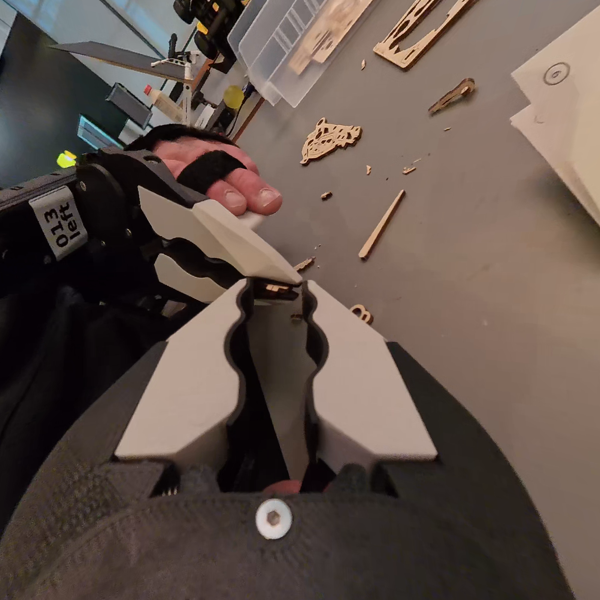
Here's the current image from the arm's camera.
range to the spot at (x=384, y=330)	7 inches.
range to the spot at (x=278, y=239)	12 inches.
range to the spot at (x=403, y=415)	3 inches.
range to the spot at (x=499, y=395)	5 inches.
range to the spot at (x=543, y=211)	6 inches.
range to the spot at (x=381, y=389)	3 inches.
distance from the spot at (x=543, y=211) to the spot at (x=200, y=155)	7 inches.
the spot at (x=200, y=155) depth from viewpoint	7 inches.
